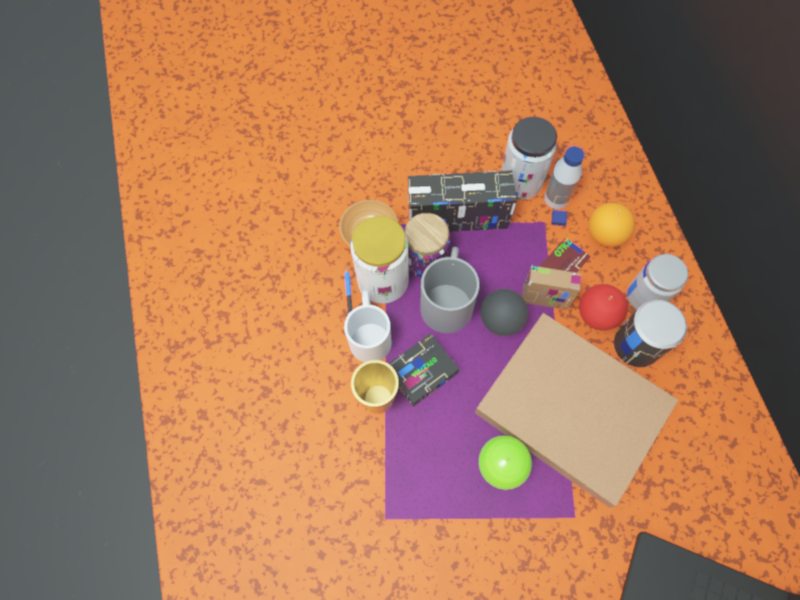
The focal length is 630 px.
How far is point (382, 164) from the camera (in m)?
1.13
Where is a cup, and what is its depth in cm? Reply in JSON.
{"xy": [375, 385], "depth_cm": 97.2}
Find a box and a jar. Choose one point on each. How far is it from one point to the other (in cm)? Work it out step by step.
Box: at (423, 369), depth ≈ 95.9 cm
Jar: at (380, 258), depth ≈ 89.1 cm
Difference in the image plane ≈ 17.7 cm
Depth difference = 95.9 − 89.1 = 6.8 cm
Total distance = √(difference in the image plane² + depth difference²) = √(17.7² + 6.8²) = 19.0 cm
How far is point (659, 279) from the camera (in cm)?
92.9
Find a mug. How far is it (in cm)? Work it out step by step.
Position in the image: (448, 292)
Opposite edges: (448, 332), (451, 254)
Size in the image = √((451 − 448)² + (332 − 254)²) = 78 px
Real size ≈ 12.5 cm
Distance = focal length × real size / size in the image = 630 × 12.5 / 78 = 101.0 cm
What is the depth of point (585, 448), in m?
0.90
